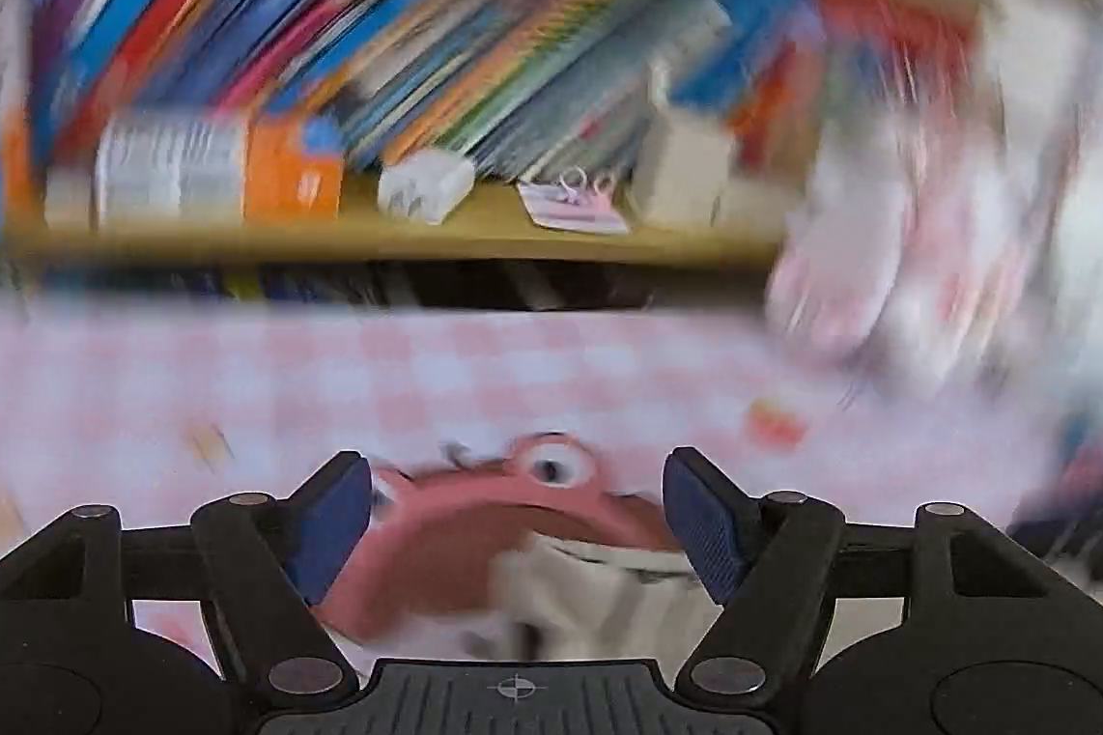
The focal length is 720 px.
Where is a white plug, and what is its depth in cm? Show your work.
Pixel: (426, 184)
Edges: (381, 173), (467, 195)
Size in pixels = √((467 - 381)² + (195 - 173)²) = 89 px
True size ≈ 5.7 cm
Depth = focal length × true size / size in pixels = 720 × 5.7 / 89 = 46.1 cm
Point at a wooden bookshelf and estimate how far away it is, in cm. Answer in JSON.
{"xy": [345, 232], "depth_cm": 42.0}
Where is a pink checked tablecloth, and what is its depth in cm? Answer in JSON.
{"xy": [130, 386], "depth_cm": 33.3}
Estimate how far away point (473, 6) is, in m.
0.438
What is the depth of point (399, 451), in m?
0.338
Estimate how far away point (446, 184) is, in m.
0.445
